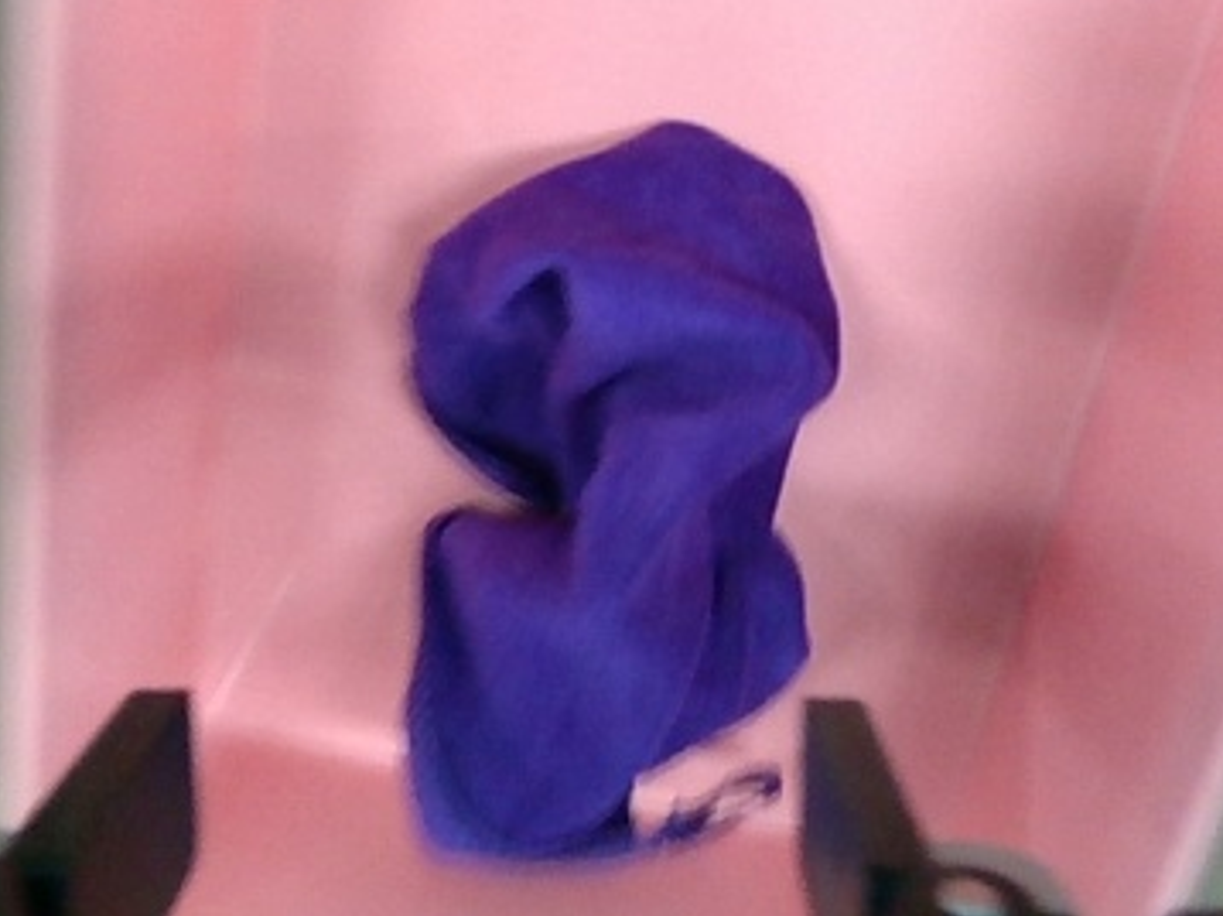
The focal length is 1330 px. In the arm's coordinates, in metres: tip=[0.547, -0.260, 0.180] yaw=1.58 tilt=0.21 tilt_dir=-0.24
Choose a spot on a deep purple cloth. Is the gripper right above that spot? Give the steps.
Deep purple cloth: pixel (630, 316)
Spot straight below the gripper: (571, 351)
Offset right in the image ≈ 0.013 m
Offset up in the image ≈ 0.011 m
Image right, in the arm's axes = (cos(yaw), sin(yaw)) = (cos(1.58), sin(1.58)) = (-0.009, 1.000)
Image up, in the arm's axes = (-sin(yaw), cos(yaw)) = (-1.000, -0.009)
Move = offset right × image right + offset up × image up = 0.013 × (-0.009, 1.000) + 0.011 × (-1.000, -0.009) = (-0.011, 0.013) m
Goal = tip + move = (0.547, -0.260) + (-0.011, 0.013) = (0.536, -0.247) m
Length of the move = √((-0.011)² + 0.013²) = 0.017 m
Lined up (within 0.02 m)? 0.017 < 0.02, so yes
